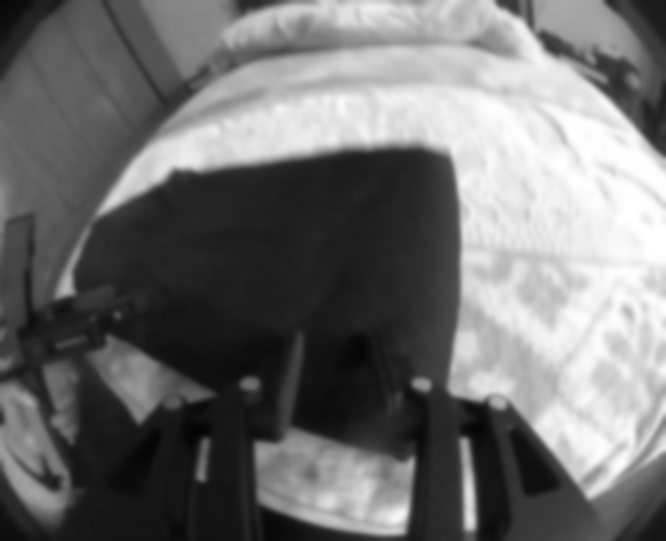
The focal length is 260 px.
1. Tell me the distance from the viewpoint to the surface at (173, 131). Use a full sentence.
The distance from the camera to the surface at (173, 131) is 59.1 cm.
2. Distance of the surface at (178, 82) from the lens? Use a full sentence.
From where the picture was taken, the surface at (178, 82) is about 154.4 cm away.
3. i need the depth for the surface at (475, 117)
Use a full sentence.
The surface at (475, 117) has a depth from the camera of 30.0 cm.
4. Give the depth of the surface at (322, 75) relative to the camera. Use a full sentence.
From the viewpoint of this photo, the surface at (322, 75) is 50.7 cm away.
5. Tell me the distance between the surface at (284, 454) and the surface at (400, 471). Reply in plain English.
Straight-line distance, the surface at (284, 454) to the surface at (400, 471): 8.1 cm.
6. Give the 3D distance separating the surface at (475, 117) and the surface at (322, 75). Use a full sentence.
As the crow flies, the surface at (475, 117) to the surface at (322, 75) is 40.3 cm.
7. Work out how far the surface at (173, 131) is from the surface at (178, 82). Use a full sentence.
The straight-line distance between the surface at (173, 131) and the surface at (178, 82) is 182.5 cm.
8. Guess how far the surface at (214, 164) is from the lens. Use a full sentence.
The z-distance from the camera to the surface at (214, 164) is 38.6 cm.
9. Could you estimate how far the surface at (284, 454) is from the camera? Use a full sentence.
In camera coordinates, the surface at (284, 454) has a depth of 14.8 cm.
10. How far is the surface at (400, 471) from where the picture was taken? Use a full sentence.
Seen from the camera, the surface at (400, 471) lies at a depth of 12.5 cm.
